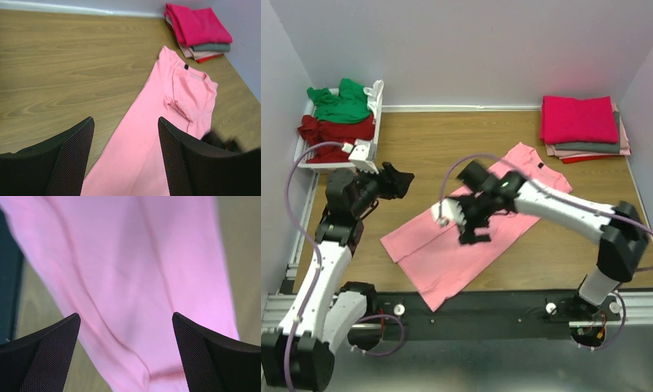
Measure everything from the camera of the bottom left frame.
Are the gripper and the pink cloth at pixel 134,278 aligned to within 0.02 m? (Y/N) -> N
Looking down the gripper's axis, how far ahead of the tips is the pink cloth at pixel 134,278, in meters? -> 0.098 m
